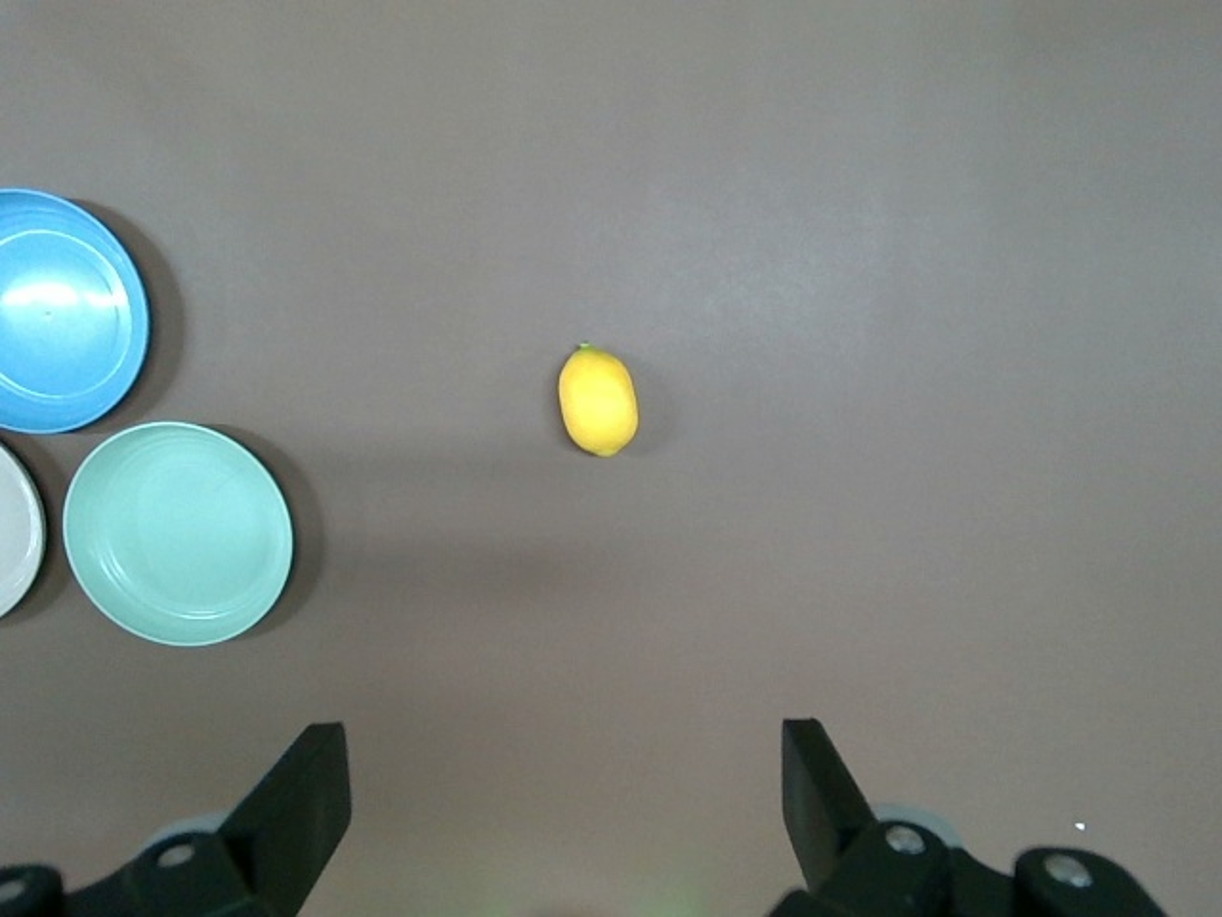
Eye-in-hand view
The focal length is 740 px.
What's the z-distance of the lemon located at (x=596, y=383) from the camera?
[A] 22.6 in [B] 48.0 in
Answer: [A]
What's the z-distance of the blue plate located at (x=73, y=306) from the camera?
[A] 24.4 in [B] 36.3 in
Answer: [A]
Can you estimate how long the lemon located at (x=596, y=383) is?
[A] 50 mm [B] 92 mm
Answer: [B]
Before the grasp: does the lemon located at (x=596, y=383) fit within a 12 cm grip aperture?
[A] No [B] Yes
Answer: [B]
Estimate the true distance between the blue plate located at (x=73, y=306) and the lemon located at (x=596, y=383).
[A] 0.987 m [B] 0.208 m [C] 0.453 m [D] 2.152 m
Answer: [C]
